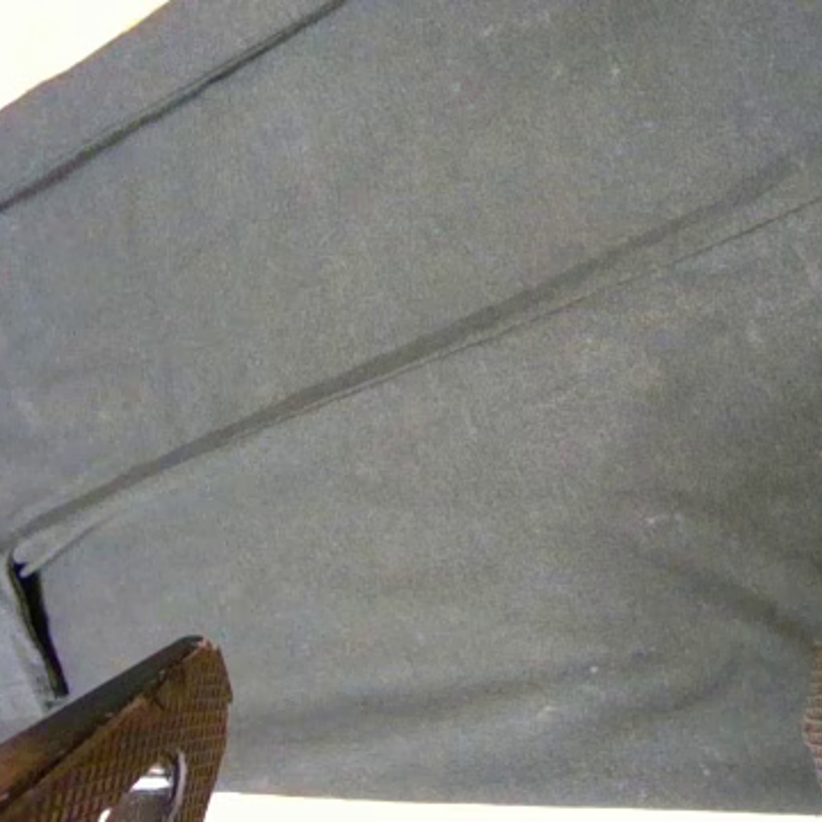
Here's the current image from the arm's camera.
the black fabric seen at (x=551, y=339) separation from fingertips: 5 inches
